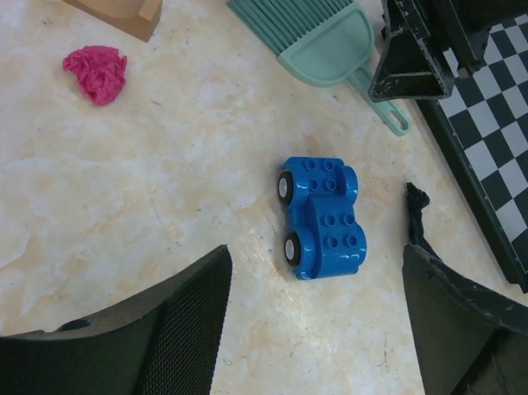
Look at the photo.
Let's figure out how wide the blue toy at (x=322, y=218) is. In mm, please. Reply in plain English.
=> Side to side, the width of the blue toy at (x=322, y=218) is about 52 mm.
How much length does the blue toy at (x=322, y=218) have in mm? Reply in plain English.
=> The longest measurement of the blue toy at (x=322, y=218) is around 94 mm.
